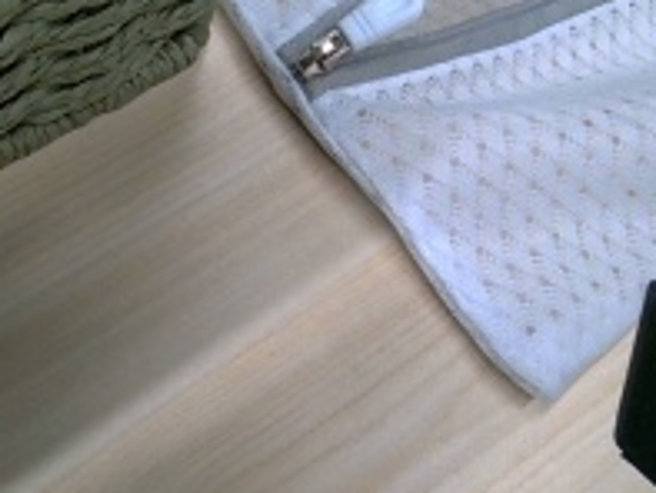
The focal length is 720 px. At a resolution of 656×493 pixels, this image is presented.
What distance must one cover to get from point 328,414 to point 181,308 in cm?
3.8

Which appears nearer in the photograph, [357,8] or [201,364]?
[201,364]

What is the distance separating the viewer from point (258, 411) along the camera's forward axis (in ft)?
0.475

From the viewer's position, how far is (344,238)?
0.541 feet

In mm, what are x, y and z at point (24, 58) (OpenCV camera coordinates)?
(-53, -33, 121)

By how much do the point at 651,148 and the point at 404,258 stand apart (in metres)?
0.073

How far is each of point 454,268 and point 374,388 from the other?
0.034 m

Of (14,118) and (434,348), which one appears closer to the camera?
(14,118)

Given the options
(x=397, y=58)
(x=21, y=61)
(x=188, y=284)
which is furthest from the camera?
(x=397, y=58)

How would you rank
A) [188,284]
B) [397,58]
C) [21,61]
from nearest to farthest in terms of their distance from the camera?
[21,61], [188,284], [397,58]

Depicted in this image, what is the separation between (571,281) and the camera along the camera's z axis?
0.581 feet

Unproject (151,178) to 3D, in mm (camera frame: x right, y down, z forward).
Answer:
(-38, -15, 154)

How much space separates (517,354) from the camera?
6.57 inches

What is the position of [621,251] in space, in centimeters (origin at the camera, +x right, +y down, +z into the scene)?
(6.8, 0.2, 18.4)

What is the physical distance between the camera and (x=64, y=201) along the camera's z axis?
146mm

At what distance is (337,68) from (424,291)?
0.057 meters

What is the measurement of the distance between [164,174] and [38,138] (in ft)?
0.091

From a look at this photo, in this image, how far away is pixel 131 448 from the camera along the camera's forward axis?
134mm

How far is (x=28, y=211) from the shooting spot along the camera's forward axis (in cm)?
14.3

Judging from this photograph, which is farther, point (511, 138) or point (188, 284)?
point (511, 138)

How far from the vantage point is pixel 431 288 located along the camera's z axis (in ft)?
0.550

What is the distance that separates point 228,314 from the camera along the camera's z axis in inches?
5.89

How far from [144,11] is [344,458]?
0.316 ft
